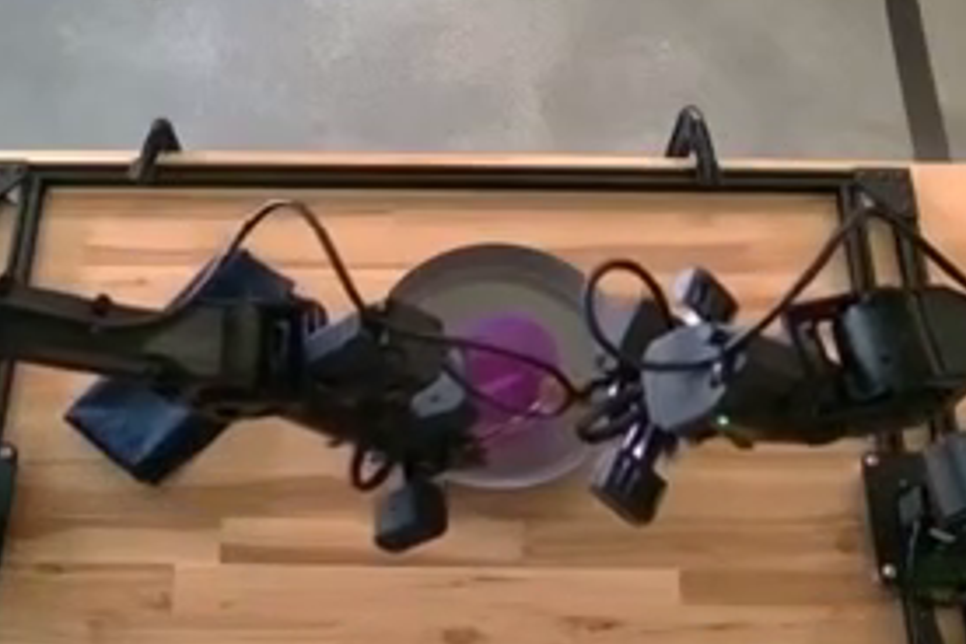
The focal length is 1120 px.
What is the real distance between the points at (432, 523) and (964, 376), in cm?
36.7
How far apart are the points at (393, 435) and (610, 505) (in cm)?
17.9
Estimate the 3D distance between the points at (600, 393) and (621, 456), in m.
0.09
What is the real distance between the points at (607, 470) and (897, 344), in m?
0.20
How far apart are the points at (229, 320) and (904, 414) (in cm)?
42.4
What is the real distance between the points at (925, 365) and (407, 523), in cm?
36.8
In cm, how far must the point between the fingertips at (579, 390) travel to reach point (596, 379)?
2.4
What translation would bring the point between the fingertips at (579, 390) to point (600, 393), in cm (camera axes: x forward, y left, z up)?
-3.4, -1.0, -0.1
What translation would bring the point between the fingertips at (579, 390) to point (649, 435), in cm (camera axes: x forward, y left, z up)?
-8.2, -3.5, -2.8
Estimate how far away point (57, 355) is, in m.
0.70
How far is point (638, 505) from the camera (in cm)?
72.8
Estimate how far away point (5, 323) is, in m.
0.68
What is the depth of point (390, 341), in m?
0.74
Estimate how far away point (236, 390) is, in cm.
74.4
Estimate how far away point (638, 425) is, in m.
0.75
